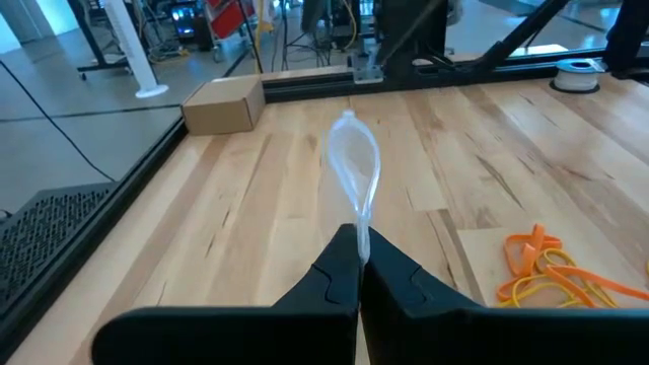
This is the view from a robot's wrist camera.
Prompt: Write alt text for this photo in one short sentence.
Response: A black gripper holds a translucent item above a wooden work table.

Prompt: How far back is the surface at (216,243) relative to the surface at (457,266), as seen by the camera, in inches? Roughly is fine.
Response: The additional distance from the camera to the surface at (216,243), beyond the surface at (457,266), is 2 in.

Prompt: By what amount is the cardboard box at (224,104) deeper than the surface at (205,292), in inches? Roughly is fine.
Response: The extra depth of the cardboard box at (224,104) over the surface at (205,292) is 9 in.

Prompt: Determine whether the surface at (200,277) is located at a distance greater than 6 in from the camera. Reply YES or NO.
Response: YES.

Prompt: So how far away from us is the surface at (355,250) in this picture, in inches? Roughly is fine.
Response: The camera is separated from the surface at (355,250) by 3 in.

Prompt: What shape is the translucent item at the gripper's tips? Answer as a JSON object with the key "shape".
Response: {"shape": "teardrop"}

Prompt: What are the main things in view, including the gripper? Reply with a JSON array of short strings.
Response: ["black gripper", "clear plastic loop or spoon-like item", "wooden tabletop", "small brown box", "orange strap", "yellow cord", "spool", "black metal frame"]

